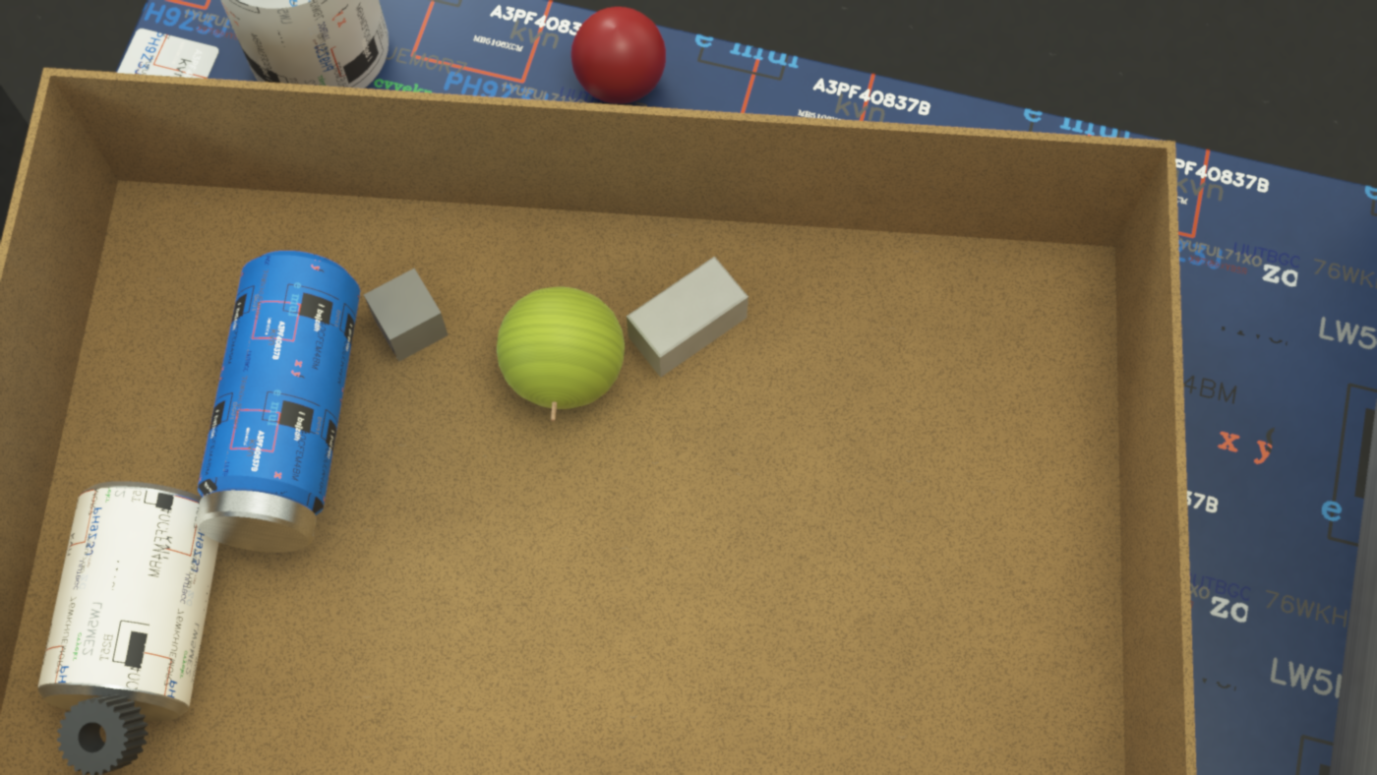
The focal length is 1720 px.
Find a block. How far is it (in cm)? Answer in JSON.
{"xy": [687, 316], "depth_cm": 95.7}
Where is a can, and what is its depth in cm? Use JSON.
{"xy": [131, 600], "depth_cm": 85.6}
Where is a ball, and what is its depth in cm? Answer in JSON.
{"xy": [618, 55], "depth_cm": 99.7}
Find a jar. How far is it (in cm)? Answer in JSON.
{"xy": [277, 402], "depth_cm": 87.8}
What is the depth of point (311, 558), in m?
0.94
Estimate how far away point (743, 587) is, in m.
0.93
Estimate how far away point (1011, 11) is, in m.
2.07
